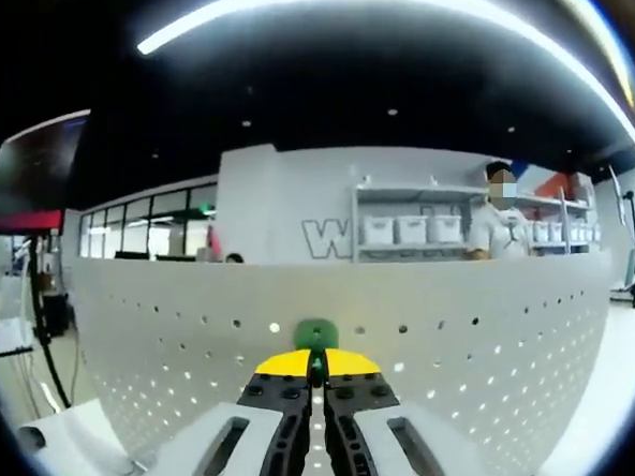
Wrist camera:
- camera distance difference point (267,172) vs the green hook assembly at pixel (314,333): 2.6m.
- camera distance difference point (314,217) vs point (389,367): 2.6m.
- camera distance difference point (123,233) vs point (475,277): 3.5m.
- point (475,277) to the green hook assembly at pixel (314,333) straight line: 0.1m.
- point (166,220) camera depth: 3.5m.
